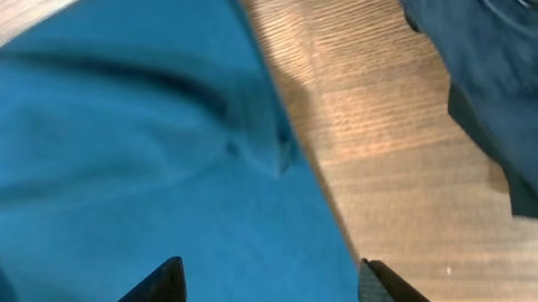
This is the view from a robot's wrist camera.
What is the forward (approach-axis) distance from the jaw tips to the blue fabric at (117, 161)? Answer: 188 millimeters
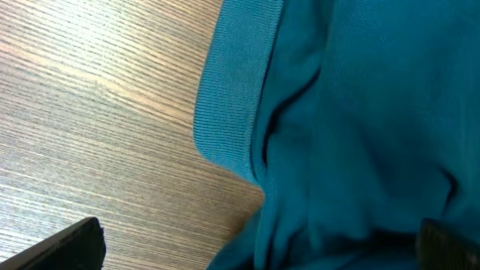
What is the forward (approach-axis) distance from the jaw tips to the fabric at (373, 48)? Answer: 100 millimeters
